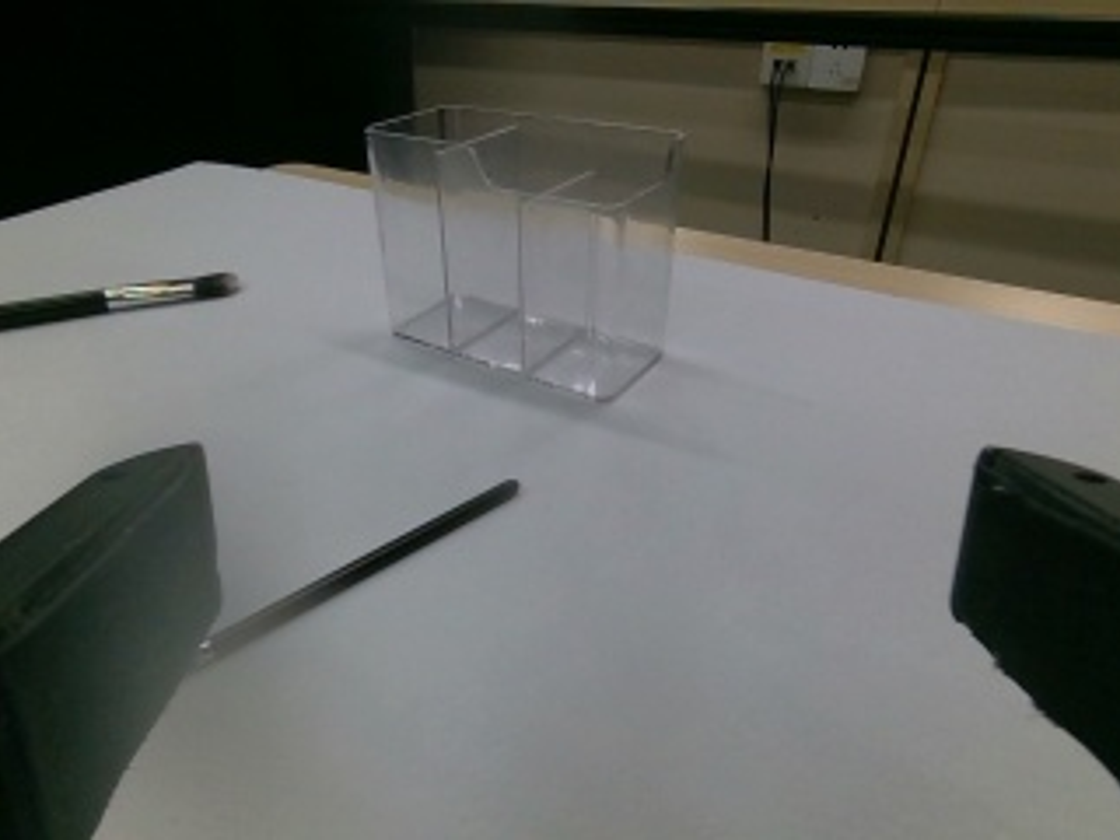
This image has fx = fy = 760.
How broad is the organizer seen at (523, 197)? Tell me briefly.
Answer: About 13 centimetres across.
Tell me which of the makeup brush seen at (5, 316) and the organizer seen at (523, 197) sits nearer to the lens. Tell me briefly.
Answer: The organizer is closer.
What distance is there between the makeup brush seen at (5, 316) and the organizer seen at (523, 197)? Tell me briefly.
Answer: The distance is about 29 centimetres.
